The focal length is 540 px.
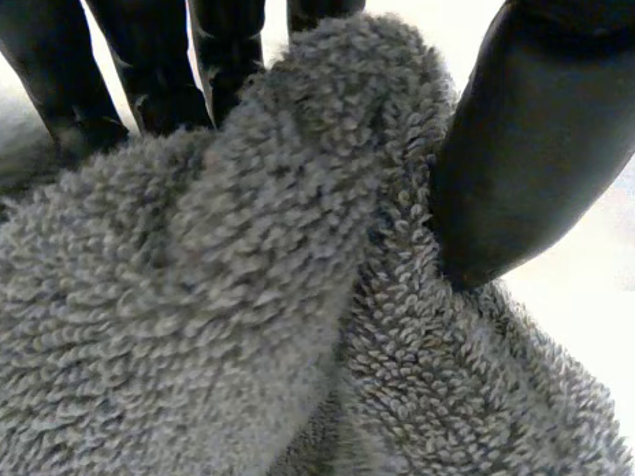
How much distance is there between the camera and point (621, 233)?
33.55 inches

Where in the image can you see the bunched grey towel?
[282, 393]

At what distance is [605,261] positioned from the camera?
83.5 cm

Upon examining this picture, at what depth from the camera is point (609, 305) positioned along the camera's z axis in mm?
828

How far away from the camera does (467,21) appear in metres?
0.802

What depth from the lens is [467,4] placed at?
80.6 centimetres
